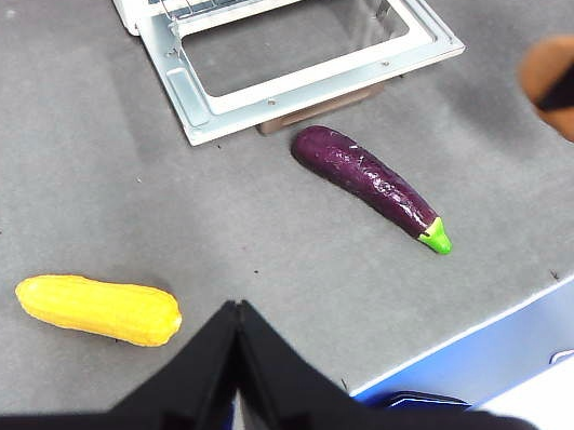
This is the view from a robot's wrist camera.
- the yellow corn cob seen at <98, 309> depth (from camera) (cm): 37
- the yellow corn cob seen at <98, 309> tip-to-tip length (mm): 133
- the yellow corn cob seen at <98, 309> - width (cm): 4
